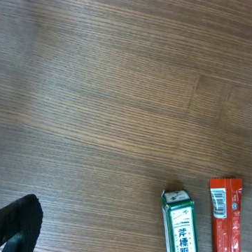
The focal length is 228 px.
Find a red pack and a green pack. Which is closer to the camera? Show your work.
Red pack: at (224, 217), depth ≈ 24.7 cm
Green pack: at (177, 224), depth ≈ 22.4 cm
Comparison: 22.4 < 24.7
Closer to the camera: green pack
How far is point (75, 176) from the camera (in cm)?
23.5
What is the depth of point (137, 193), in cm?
24.5
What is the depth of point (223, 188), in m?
0.247
